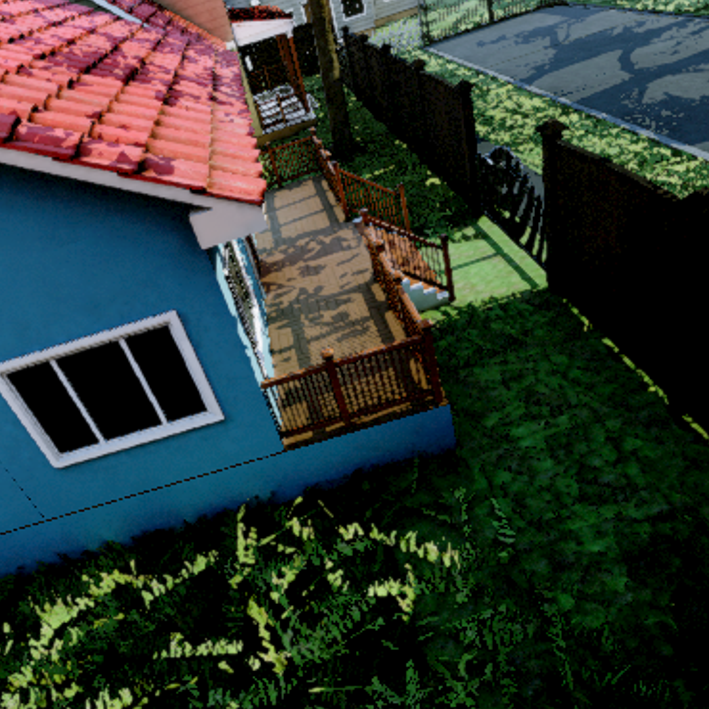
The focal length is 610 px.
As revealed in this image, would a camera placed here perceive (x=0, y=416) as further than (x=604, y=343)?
No

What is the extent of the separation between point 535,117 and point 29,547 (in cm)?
1689

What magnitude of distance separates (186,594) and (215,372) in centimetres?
270

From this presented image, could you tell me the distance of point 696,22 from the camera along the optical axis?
74.9 feet

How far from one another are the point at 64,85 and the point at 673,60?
749 inches

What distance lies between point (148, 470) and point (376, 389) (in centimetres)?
280

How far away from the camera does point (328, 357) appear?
21.7 feet

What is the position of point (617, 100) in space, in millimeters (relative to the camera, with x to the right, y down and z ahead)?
(7163, -6857, 17927)

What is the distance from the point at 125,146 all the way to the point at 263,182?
1.17m

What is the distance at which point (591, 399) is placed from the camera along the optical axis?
312 inches

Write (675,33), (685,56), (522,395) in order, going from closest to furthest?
1. (522,395)
2. (685,56)
3. (675,33)

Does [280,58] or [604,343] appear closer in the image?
[604,343]

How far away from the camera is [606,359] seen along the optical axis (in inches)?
338

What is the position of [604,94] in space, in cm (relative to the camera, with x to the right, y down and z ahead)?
(707, -730, 1863)

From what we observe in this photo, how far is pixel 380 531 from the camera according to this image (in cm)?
698

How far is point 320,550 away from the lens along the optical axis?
6.53 metres

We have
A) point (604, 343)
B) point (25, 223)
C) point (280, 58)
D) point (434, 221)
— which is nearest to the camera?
point (25, 223)

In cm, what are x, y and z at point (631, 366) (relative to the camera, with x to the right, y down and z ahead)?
(363, 20, 835)

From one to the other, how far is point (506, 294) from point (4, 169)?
7.70m

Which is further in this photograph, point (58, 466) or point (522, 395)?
point (522, 395)

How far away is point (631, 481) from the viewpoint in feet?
22.0

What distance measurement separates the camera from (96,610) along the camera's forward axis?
21.6 feet

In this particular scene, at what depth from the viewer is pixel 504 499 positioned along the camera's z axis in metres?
6.82
